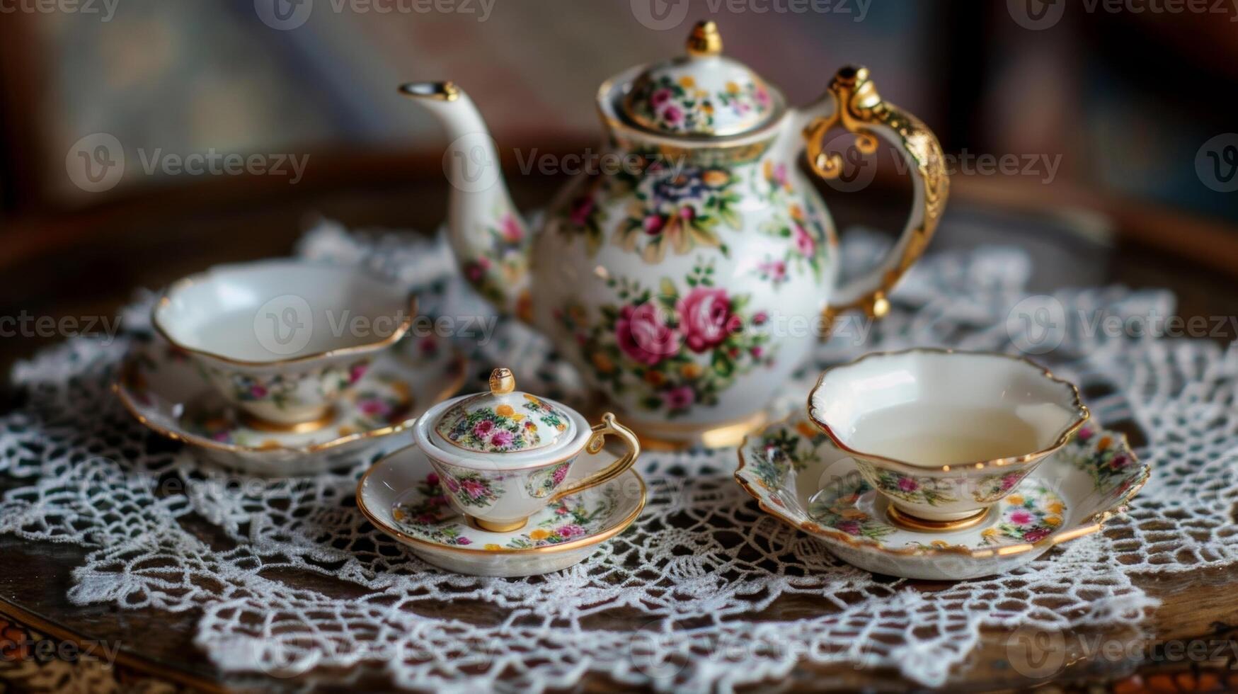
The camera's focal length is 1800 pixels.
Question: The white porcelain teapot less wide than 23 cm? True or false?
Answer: True

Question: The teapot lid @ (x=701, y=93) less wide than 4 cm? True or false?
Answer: True

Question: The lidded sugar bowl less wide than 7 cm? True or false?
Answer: True

